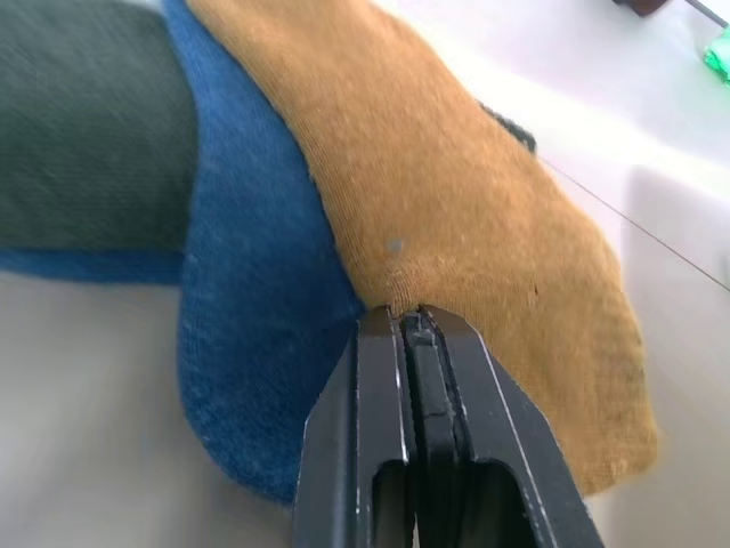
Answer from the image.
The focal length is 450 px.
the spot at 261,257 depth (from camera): 10.0 cm.
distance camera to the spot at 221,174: 10.3 cm.
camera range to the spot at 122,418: 9.5 cm.
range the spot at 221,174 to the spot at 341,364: 5.7 cm.
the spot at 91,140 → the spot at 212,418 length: 6.7 cm.
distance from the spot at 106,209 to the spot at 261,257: 3.7 cm.
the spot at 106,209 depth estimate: 10.1 cm.
